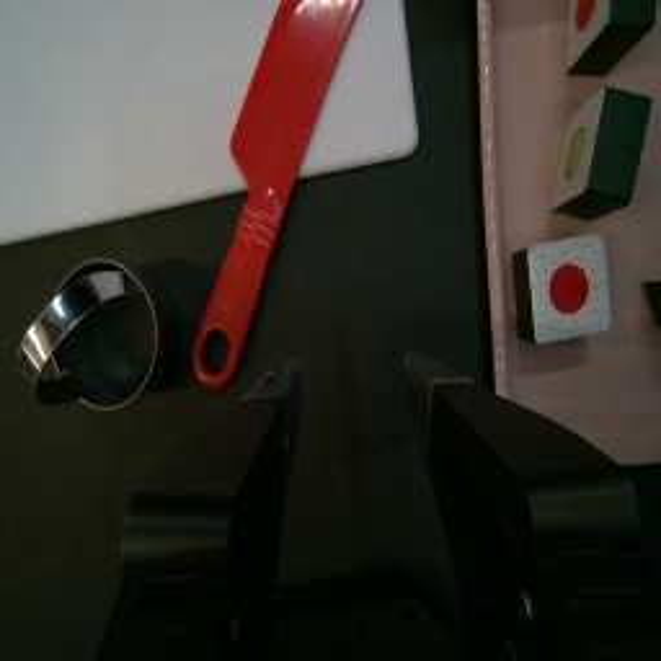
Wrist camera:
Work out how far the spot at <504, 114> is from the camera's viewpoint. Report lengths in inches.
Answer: 8.4
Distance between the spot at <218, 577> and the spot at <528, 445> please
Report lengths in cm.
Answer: 6.3
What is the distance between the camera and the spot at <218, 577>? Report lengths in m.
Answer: 0.070
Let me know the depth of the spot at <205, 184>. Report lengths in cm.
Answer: 22.1
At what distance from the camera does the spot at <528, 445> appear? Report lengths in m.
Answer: 0.083
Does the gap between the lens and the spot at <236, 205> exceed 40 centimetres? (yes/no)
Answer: No.
